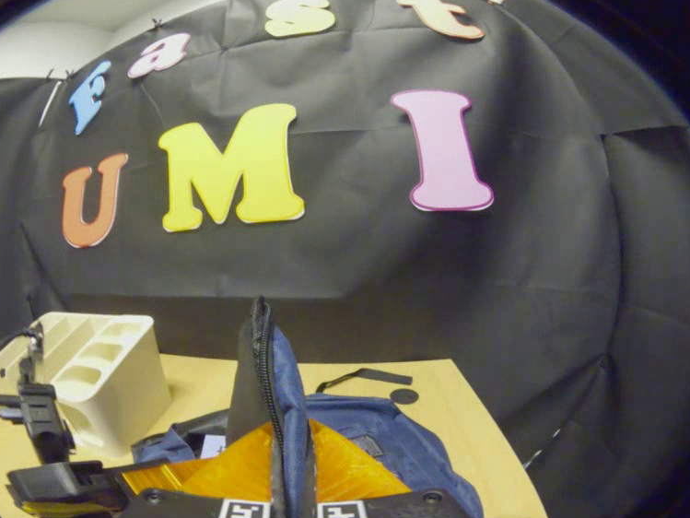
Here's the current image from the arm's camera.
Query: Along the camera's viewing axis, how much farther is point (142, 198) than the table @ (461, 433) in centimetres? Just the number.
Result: 25.7
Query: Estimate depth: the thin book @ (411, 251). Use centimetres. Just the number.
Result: Not visible
